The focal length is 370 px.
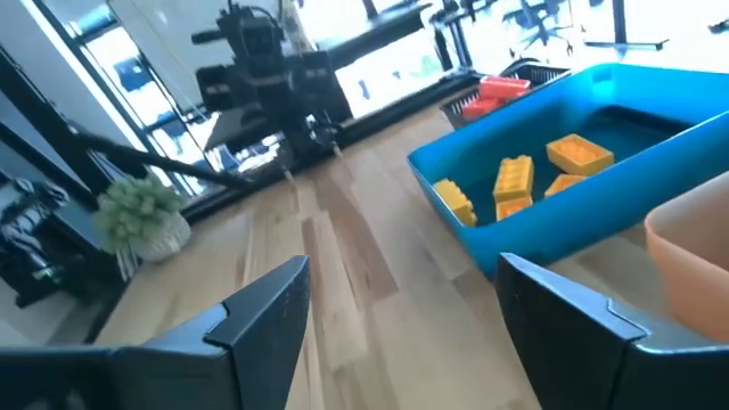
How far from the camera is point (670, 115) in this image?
1.183 ft

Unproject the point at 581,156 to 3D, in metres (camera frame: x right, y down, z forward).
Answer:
(0.206, -0.049, 0.360)

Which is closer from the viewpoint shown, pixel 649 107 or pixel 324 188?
pixel 649 107

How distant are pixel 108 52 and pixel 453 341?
294.0cm

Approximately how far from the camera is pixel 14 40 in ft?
7.058

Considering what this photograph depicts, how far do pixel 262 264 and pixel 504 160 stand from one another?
1.068 feet

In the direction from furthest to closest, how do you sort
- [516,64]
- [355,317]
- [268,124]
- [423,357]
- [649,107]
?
[268,124] > [516,64] > [649,107] > [355,317] > [423,357]

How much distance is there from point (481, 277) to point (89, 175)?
2.227 feet

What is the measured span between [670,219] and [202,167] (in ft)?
2.357

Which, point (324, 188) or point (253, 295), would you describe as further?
point (324, 188)

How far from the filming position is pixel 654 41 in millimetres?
2194

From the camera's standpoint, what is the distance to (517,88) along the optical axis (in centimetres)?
49.9

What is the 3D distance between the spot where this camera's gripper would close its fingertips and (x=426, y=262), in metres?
0.257

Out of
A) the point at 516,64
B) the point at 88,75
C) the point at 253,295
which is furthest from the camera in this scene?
the point at 88,75

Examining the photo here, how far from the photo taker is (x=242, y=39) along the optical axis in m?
0.539

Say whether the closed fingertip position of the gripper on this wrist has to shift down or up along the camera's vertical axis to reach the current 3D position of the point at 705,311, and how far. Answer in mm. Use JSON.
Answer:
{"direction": "down", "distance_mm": 39}

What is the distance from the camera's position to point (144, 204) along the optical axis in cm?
57.9

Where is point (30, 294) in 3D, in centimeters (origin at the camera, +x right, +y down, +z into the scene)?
(-67.2, 17.3, 72.1)

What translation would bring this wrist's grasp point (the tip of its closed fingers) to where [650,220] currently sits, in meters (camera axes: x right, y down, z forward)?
(0.151, -0.011, 0.101)

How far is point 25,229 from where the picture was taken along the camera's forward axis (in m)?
0.706

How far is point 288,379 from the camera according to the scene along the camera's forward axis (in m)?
0.088

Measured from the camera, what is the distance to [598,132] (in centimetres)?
42.1

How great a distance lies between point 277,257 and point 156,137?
2.618 m

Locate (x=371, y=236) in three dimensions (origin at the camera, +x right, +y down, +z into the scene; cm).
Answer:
(0.1, 3.5, 43.7)

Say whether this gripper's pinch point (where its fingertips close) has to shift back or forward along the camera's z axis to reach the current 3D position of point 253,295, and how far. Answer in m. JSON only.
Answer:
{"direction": "back", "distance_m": 0.031}

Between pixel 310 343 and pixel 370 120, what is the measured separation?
527mm
